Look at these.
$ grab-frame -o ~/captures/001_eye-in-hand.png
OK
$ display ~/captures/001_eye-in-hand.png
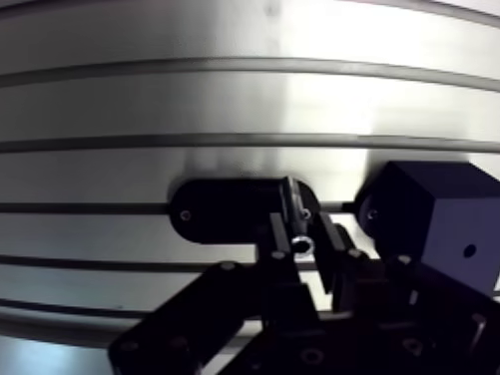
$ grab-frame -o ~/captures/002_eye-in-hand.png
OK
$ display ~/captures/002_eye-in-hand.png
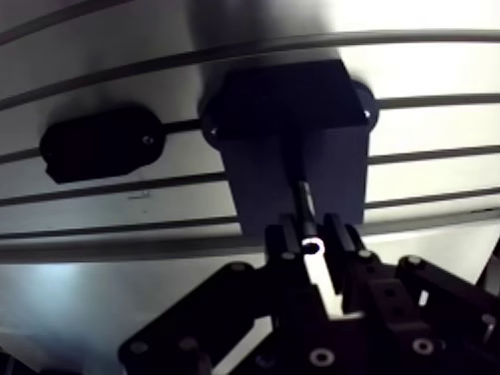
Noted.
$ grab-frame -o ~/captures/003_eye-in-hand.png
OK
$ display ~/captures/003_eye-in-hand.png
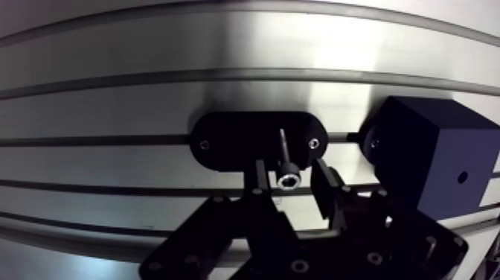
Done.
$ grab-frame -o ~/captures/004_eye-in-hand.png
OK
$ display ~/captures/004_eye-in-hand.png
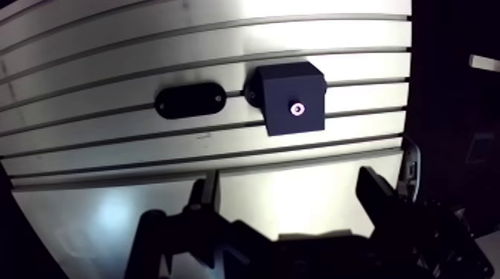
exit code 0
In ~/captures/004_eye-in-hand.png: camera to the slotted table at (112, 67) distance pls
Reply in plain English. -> The z-distance from the camera to the slotted table at (112, 67) is 379 millimetres.
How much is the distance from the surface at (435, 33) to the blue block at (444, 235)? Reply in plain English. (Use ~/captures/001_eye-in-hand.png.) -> The distance of the surface at (435, 33) from the blue block at (444, 235) is about 139 millimetres.
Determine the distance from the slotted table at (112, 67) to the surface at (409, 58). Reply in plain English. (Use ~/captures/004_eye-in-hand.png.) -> Measured in 3D, the distance from the slotted table at (112, 67) to the surface at (409, 58) is 454 millimetres.
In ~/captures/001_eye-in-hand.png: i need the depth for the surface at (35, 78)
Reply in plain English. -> From where the picture was taken, the surface at (35, 78) is about 233 millimetres away.
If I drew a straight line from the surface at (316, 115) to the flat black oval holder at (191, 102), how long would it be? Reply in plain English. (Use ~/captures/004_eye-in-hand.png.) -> Going straight from the surface at (316, 115) to the flat black oval holder at (191, 102) covers 170 millimetres.
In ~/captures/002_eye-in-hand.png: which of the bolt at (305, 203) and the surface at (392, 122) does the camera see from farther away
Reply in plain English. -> When the bolt at (305, 203) and the surface at (392, 122) are compared by camera distance, the farther is the surface at (392, 122).
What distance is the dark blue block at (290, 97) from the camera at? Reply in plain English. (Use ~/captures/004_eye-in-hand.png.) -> From the lens, the dark blue block at (290, 97) is about 334 millimetres away.
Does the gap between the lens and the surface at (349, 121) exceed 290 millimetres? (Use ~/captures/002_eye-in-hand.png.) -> No.
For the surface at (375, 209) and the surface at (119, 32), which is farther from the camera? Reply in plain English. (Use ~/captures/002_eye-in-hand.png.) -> When the surface at (375, 209) and the surface at (119, 32) are compared by camera distance, the farther is the surface at (375, 209).
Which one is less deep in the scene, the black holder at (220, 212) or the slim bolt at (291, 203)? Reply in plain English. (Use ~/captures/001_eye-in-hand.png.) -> Between the black holder at (220, 212) and the slim bolt at (291, 203), the lens is nearest to the slim bolt.
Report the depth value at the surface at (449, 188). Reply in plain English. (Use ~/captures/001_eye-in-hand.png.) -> The depth of the surface at (449, 188) is 213 millimetres.
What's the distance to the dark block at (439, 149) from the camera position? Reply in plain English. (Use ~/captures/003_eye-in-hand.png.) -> The dark block at (439, 149) sits 146 millimetres from the camera.
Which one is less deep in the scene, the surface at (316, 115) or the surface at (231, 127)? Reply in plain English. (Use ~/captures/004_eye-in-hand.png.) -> Out of the surface at (316, 115) and the surface at (231, 127), closest to the camera is the surface at (316, 115).
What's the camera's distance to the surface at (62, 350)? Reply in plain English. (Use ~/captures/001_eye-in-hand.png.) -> The surface at (62, 350) lies at roughly 300 millimetres from the camera.
